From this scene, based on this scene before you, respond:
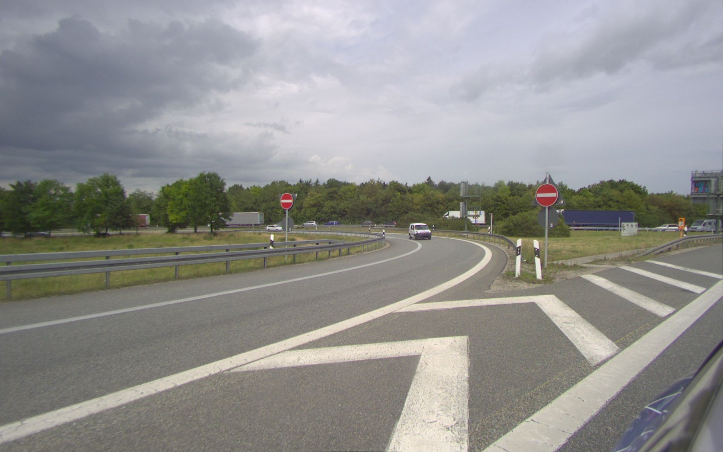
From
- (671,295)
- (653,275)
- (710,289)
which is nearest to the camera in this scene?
(671,295)

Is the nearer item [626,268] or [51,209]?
[626,268]

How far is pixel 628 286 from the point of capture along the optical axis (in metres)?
8.69

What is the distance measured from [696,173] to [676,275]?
8363 cm

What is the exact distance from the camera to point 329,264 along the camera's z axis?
589 inches

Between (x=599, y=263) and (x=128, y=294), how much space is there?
15.2 m

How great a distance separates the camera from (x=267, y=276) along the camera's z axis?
1150 cm

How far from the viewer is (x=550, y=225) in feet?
142

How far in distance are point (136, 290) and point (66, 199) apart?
3519 inches

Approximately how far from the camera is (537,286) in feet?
28.4

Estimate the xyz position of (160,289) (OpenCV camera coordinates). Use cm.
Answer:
(-479, 160, 914)

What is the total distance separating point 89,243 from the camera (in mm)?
60685

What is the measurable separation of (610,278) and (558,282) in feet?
5.93

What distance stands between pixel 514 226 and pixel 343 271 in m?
38.6

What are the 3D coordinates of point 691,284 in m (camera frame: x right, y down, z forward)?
(8.05, 1.45, 8.99)

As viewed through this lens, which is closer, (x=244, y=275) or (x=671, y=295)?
(x=671, y=295)

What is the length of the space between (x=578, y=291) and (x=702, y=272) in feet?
20.2

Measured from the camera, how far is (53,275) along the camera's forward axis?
8.88 metres

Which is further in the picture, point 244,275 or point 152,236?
point 152,236

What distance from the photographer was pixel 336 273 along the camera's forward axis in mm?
11837

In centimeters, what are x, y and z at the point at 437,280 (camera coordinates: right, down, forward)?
(209, 147, 967)

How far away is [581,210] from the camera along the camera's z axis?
72.5 metres

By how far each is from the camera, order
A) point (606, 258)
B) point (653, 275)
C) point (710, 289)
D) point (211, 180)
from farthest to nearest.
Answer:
1. point (211, 180)
2. point (606, 258)
3. point (653, 275)
4. point (710, 289)
